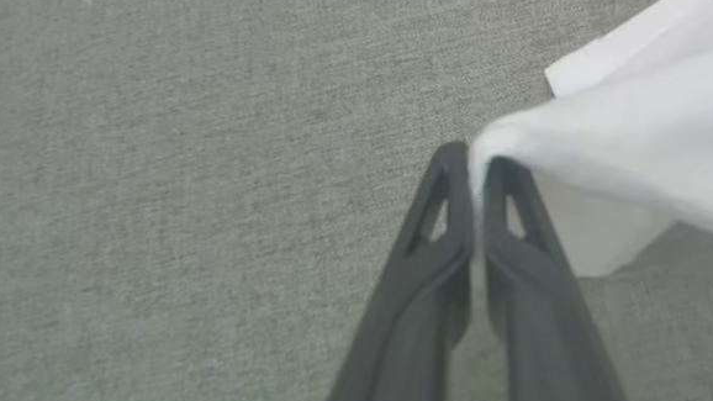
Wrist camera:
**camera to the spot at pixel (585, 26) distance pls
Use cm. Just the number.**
16.3

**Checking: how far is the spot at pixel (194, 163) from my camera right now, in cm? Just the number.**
19.0

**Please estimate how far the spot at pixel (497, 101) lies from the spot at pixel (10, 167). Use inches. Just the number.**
6.0

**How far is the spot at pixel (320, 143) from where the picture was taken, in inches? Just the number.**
7.0

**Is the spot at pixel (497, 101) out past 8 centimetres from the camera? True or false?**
true

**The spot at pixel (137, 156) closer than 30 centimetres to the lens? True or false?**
true

